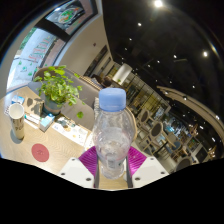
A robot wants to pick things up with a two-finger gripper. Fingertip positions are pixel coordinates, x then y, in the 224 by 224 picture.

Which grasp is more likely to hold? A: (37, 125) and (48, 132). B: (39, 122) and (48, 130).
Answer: B

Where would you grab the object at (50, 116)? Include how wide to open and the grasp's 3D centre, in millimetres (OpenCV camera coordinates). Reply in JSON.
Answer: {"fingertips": [[41, 120], [51, 128]], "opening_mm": 79, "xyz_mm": [-357, 70, 364]}

